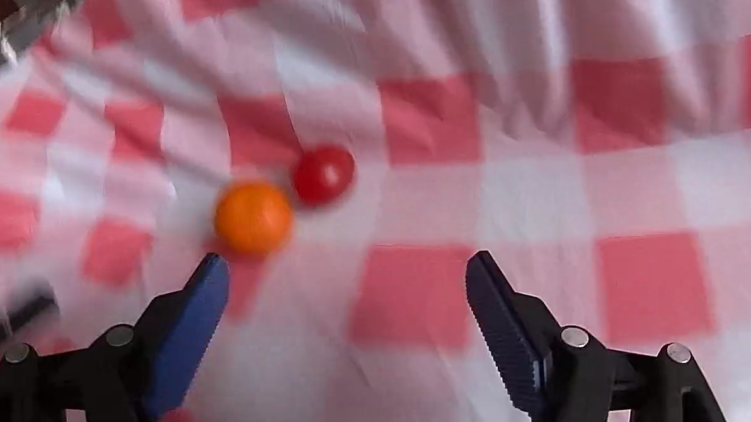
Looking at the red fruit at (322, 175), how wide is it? Roughly 3.8 centimetres.
